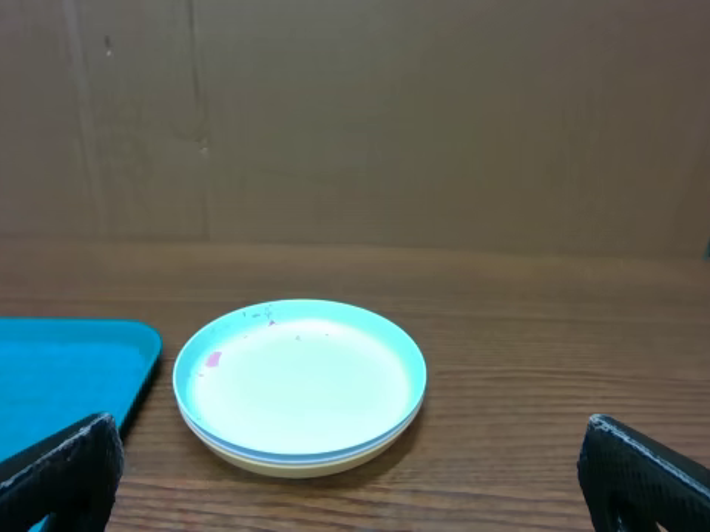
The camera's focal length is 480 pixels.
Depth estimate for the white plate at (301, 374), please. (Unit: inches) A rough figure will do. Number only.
15
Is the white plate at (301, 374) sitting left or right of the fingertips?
left
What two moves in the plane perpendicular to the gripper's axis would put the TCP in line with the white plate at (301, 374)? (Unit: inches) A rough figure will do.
left 2; down 7
